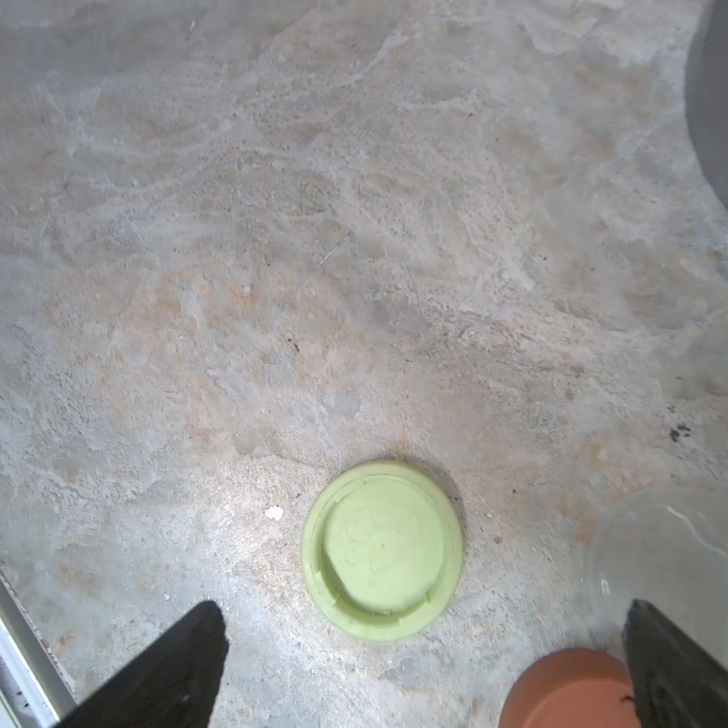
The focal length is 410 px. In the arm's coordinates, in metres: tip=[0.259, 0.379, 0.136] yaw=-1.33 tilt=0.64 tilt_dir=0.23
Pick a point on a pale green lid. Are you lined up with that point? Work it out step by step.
Pale green lid: pixel (382, 551)
Where the gripper would land, going straight down: (417, 536)
Error right in the picture ~ -0.017 m
Error up in the picture ~ -0.007 m
Picture right, in the arm's axes = (cos(yaw), sin(yaw)) = (cos(-1.33), sin(-1.33)) = (0.238, -0.971)
Picture up, in the arm's axes = (-sin(yaw), cos(yaw)) = (0.971, 0.238)
Move = error right * picture right + error up * picture up = -0.017 * (0.238, -0.971) + (-0.007) * (0.971, 0.238) = (-0.011, 0.015) m
Goal = tip + move = (0.259, 0.379) + (-0.011, 0.015) = (0.248, 0.394) m
Length of the move = sqrt((-0.011)**2 + 0.015**2) = 0.019 m
Lined up (within 0.02 m)? 0.019 < 0.02, so yes
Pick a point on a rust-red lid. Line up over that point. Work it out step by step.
Rust-red lid: pixel (564, 690)
Where the gripper would land, going straight down: (417, 536)
Error right in the picture ~ 0.070 m
Error up in the picture ~ -0.066 m
Picture right, in the arm's axes = (cos(yaw), sin(yaw)) = (cos(-1.33), sin(-1.33)) = (0.238, -0.971)
Picture up, in the arm's axes = (-sin(yaw), cos(yaw)) = (0.971, 0.238)
Move = error right * picture right + error up * picture up = 0.070 * (0.238, -0.971) + (-0.066) * (0.971, 0.238) = (-0.047, -0.084) m
Goal = tip + move = (0.259, 0.379) + (-0.047, -0.084) = (0.212, 0.295) m
Length of the move = sqrt((-0.047)**2 + (-0.084)**2) = 0.096 m
Lined up before moving (within 0.02 m)? 0.096 >= 0.02, so no
